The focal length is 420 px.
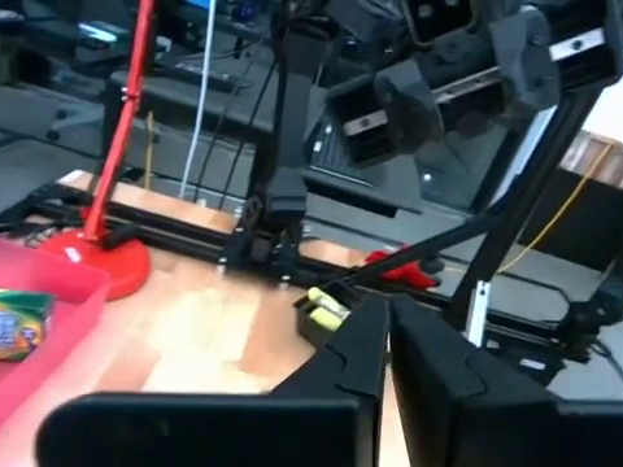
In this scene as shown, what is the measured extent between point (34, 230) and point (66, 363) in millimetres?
258

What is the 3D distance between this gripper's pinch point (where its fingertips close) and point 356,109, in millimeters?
216

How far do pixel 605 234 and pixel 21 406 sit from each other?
390.6 cm

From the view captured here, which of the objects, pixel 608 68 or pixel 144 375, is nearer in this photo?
pixel 608 68

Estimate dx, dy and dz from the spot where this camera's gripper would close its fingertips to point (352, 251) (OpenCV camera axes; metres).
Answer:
(0.068, 0.016, 0.768)

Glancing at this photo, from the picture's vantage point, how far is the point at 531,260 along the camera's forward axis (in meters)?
3.26

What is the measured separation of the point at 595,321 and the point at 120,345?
29.91 inches

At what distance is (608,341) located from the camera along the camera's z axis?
2516 millimetres

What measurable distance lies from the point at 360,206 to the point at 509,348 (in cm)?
47.7

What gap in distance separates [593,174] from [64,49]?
344.1 centimetres

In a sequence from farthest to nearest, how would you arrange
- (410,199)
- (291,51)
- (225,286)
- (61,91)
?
(61,91)
(410,199)
(225,286)
(291,51)

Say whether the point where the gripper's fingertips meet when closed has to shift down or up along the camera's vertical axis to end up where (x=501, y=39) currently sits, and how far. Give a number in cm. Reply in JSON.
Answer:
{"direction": "up", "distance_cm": 13.7}

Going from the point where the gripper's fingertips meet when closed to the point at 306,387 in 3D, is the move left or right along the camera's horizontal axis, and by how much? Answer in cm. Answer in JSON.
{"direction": "left", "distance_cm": 2.0}

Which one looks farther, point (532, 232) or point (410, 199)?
point (532, 232)

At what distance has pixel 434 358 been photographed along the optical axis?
0.223ft

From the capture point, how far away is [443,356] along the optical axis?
69 millimetres

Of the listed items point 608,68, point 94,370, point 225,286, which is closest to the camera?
point 608,68

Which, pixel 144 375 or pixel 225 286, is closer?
pixel 144 375

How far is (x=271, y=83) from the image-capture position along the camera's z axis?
1.17 meters

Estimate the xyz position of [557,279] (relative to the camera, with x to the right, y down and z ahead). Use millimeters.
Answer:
(1903, 356, 3089)

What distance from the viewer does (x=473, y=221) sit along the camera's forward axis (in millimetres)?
645

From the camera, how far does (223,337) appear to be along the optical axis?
58.4 centimetres

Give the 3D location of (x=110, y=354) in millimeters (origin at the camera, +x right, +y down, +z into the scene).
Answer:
(-236, 144, 514)

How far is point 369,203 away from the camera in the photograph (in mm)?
1029

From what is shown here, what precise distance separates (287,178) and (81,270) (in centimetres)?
29.8

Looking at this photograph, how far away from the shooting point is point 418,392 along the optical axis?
0.246 feet

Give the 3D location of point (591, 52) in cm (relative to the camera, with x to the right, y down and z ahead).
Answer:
(17.3, -11.2, 24.6)
